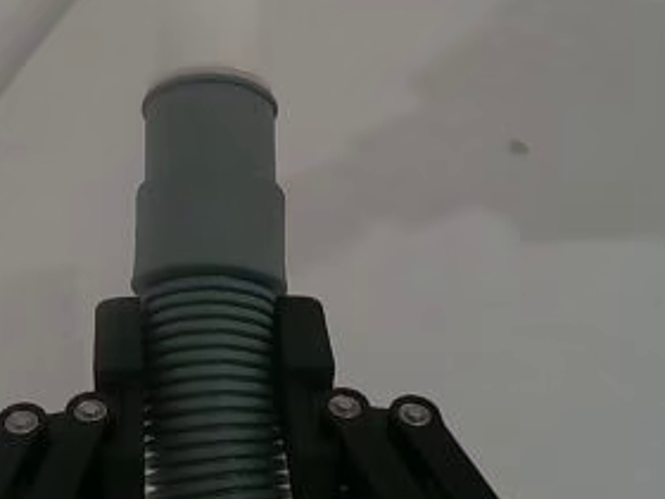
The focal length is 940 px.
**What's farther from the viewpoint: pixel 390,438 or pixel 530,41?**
Pixel 530,41

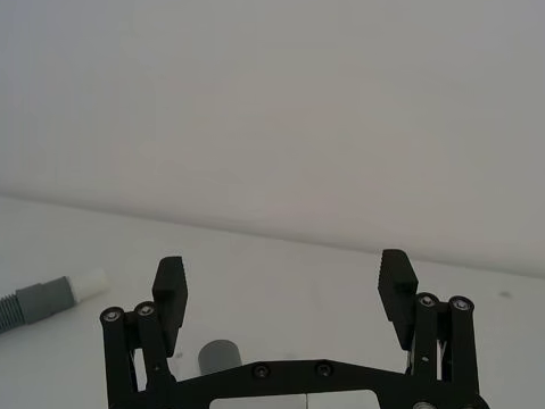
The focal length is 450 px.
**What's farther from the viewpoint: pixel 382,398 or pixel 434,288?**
Pixel 434,288

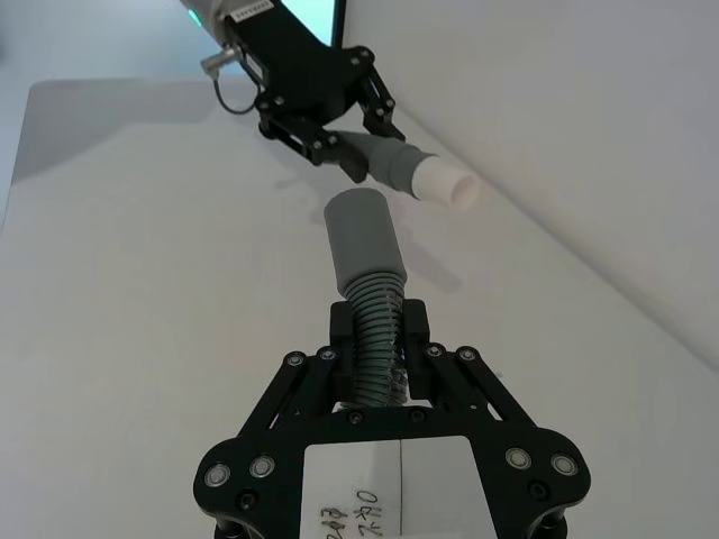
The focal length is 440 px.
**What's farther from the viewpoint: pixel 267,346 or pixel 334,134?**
Pixel 267,346

